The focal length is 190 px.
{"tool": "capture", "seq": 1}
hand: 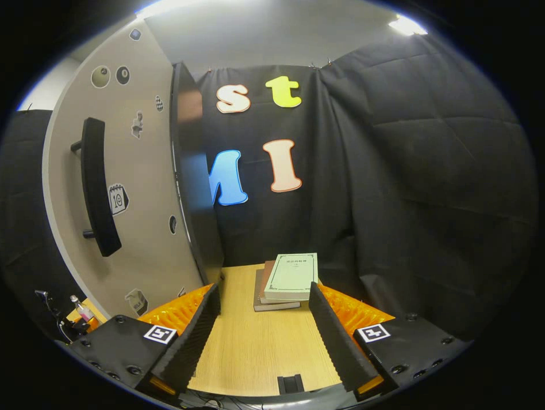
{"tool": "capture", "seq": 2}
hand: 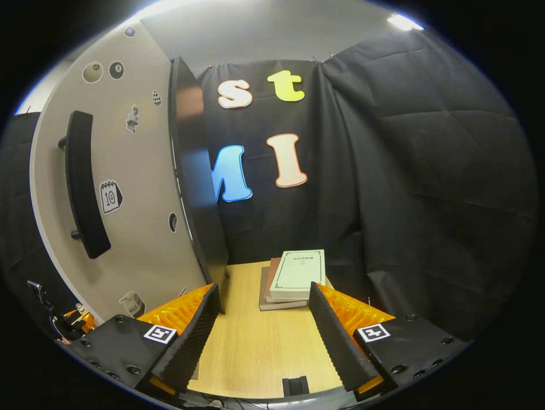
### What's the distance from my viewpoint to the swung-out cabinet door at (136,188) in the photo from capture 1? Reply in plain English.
Estimated at 219 mm.

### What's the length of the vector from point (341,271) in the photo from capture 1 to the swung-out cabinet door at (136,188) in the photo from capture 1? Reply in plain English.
About 882 mm.

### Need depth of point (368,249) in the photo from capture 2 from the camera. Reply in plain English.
Looks like 672 mm.

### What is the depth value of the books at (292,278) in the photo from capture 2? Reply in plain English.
508 mm or so.

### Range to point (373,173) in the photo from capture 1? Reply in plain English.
646 mm from the camera.

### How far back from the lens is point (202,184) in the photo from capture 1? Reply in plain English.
Close to 531 mm.

